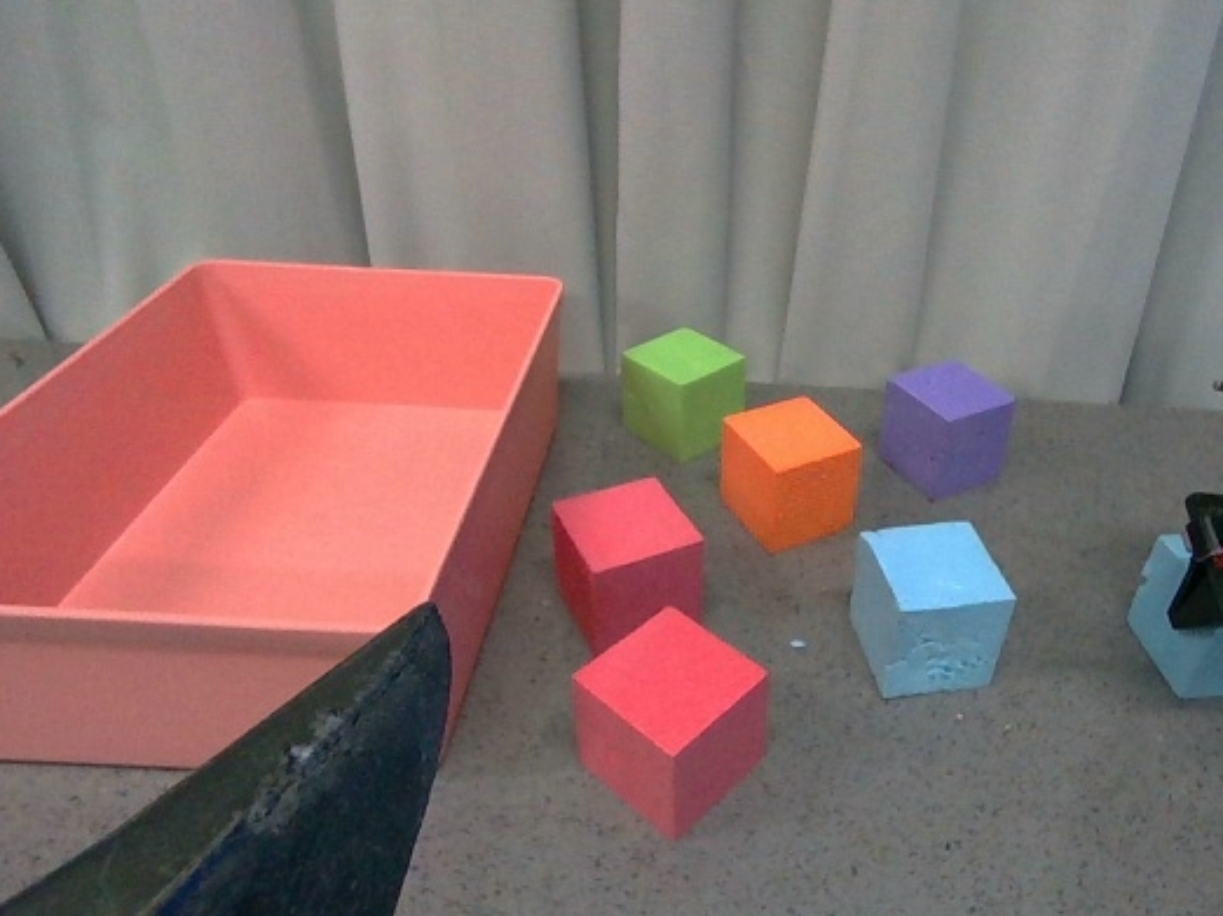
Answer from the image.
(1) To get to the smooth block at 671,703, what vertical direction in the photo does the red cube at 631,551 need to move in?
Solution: down
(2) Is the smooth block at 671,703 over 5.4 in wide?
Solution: no
